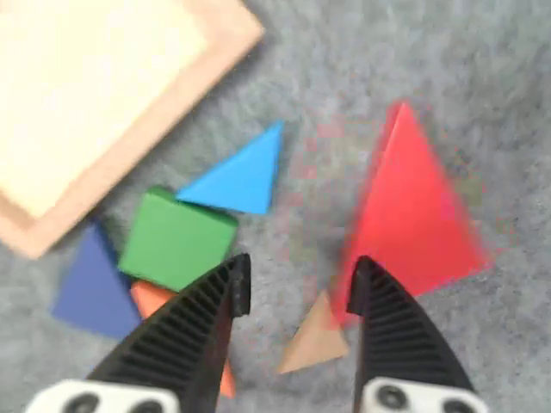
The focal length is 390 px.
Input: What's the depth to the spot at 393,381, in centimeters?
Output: That's 7.4 centimeters.
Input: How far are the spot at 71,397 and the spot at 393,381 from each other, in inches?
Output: My estimate is 2.3 inches.
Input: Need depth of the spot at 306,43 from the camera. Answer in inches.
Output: Somewhere near 5.4 inches.
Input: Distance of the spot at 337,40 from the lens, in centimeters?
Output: Estimated at 13.8 centimeters.
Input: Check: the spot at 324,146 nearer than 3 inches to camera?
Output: nope
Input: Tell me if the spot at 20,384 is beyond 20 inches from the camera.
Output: nope
